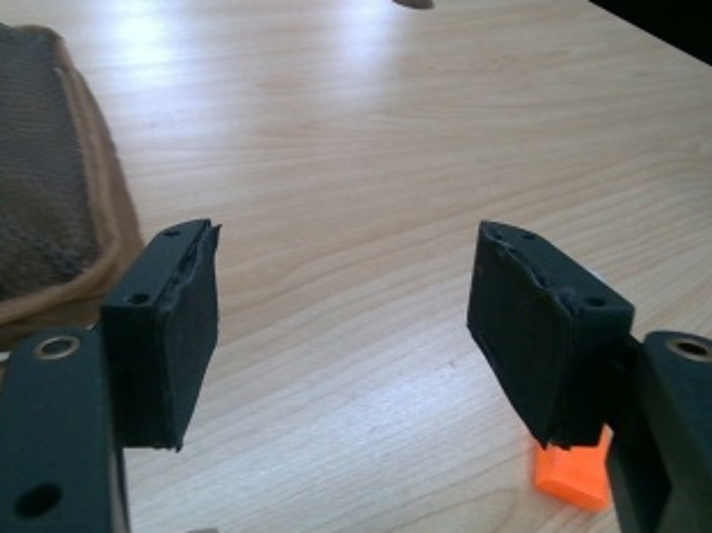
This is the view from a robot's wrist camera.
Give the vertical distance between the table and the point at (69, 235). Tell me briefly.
It's 43mm up.
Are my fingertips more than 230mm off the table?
nope
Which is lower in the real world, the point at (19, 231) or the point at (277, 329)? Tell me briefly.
It's the point at (277, 329).
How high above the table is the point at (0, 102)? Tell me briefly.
It's 50mm up.
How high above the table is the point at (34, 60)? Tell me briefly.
It's 48mm up.
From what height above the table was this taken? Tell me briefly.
It's 180mm up.
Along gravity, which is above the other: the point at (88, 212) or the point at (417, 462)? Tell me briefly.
It's the point at (88, 212).
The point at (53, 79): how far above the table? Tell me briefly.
Its height is 45mm.
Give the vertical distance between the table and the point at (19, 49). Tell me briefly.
Its height is 51mm.
